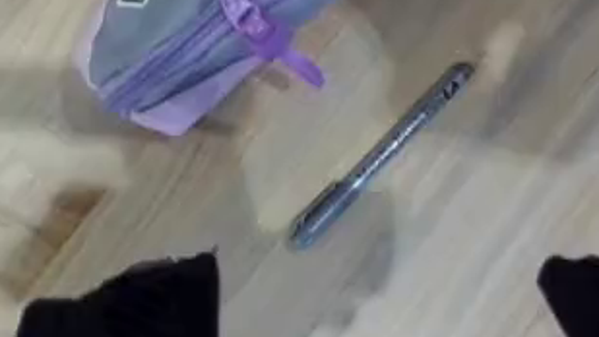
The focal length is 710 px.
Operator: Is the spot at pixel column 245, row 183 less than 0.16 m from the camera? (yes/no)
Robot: no
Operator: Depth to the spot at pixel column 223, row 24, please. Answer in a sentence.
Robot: The spot at pixel column 223, row 24 lies at roughly 0.294 m from the camera.
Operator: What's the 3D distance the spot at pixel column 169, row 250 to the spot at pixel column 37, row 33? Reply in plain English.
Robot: Straight-line distance, the spot at pixel column 169, row 250 to the spot at pixel column 37, row 33: 0.133 m.
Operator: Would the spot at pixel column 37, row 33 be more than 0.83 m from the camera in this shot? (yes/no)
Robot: no
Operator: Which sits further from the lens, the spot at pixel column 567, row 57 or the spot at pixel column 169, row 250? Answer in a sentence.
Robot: Comparing the spot at pixel column 169, row 250 with the spot at pixel column 567, row 57, the object at greater depth is the spot at pixel column 567, row 57.
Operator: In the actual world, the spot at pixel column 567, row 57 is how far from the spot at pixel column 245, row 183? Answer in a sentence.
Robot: Taking depth into account, the spot at pixel column 567, row 57 and the spot at pixel column 245, row 183 are 0.209 m apart.
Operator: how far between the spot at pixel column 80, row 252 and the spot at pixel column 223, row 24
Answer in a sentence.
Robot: The spot at pixel column 80, row 252 and the spot at pixel column 223, row 24 sit about 0.152 m from each other.
